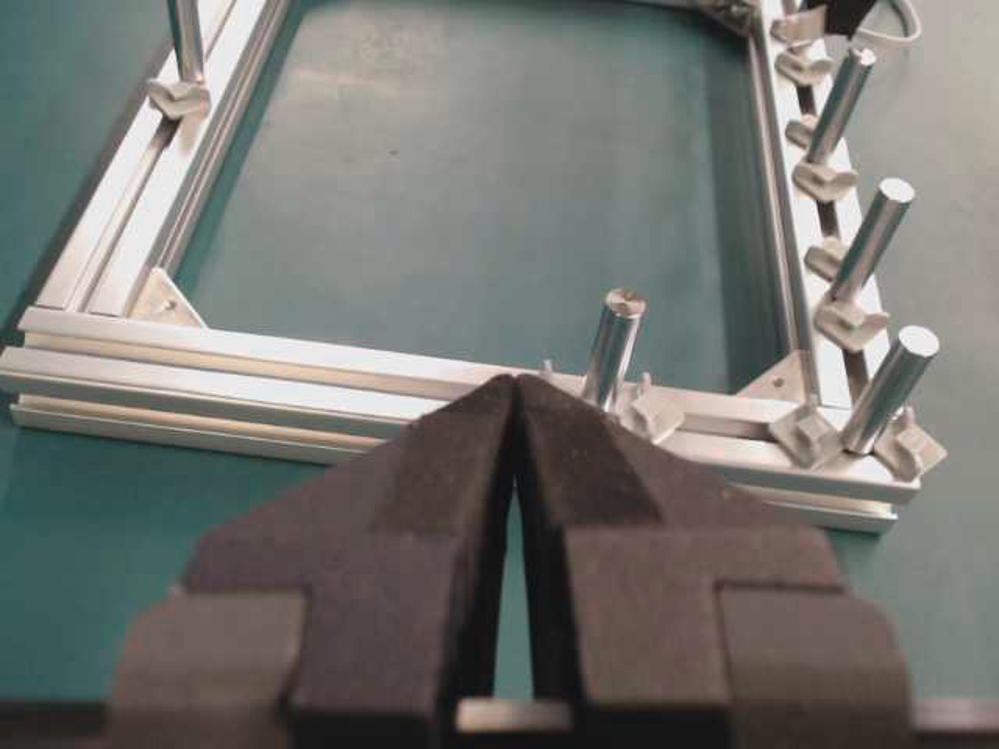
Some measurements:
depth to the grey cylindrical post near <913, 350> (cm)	29
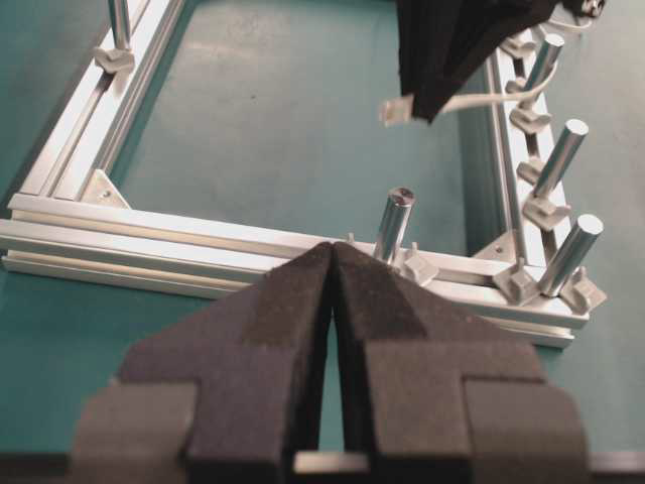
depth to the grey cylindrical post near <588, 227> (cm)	29
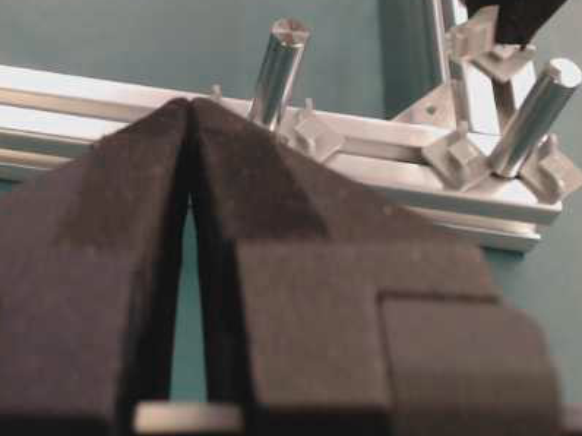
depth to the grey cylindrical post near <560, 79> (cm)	29
